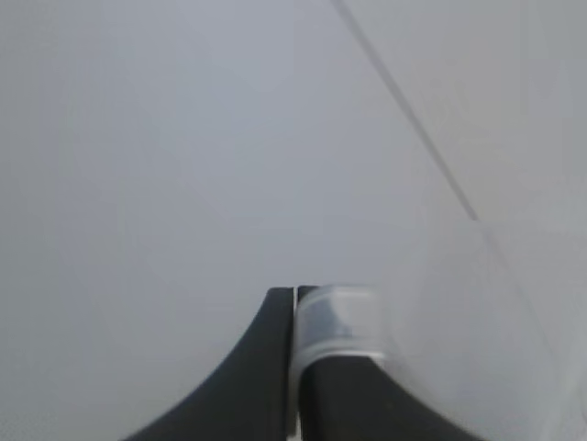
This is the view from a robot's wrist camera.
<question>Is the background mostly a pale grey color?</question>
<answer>Yes, it is</answer>
<question>Are the camera and the spot near column 184, row 139 less than 20 cm apart? Yes or no?</question>
<answer>No.</answer>
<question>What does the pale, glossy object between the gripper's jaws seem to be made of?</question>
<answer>Translucent or shiny plastic, perhaps</answer>
<question>In three-dimensional space, how far apart are the surface at column 54, row 97 and the spot near column 184, row 139?</question>
<answer>6.3 cm.</answer>
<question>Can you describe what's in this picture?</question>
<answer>A blurry view of a dark gripper at the bottom with a pale, shiny object at its tip, in front of a plain light grey surface crossed by a thin diagonal line.</answer>
<question>Distance from the surface at column 63, row 245 to the surface at column 343, row 101?</question>
<answer>16.5 cm.</answer>
<question>What's the length of the vector from the surface at column 142, row 316 to the surface at column 258, row 334?</question>
<answer>18.0 cm.</answer>
